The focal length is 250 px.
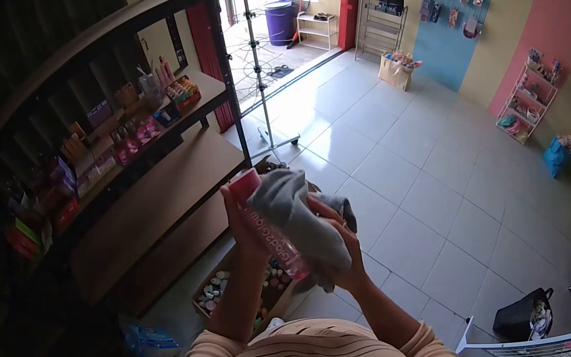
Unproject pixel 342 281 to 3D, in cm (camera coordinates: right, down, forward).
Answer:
(7.4, 13.7, 30.4)

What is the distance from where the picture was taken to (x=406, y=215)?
55.67 inches

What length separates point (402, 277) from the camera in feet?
4.000

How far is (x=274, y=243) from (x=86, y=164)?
0.835 m

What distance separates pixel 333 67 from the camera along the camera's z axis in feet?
7.741

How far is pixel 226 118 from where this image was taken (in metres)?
1.822

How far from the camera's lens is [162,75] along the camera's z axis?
2.945ft

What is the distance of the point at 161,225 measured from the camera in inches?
39.50

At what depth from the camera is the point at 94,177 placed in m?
0.666

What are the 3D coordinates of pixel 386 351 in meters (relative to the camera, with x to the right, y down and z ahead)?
(0.117, 0.211, 0.229)

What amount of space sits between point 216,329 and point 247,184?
0.798ft

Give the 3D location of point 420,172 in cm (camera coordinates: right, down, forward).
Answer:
(96.5, -3.8, 160.6)

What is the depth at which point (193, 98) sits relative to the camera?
858 millimetres

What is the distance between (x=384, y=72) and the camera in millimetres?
2127
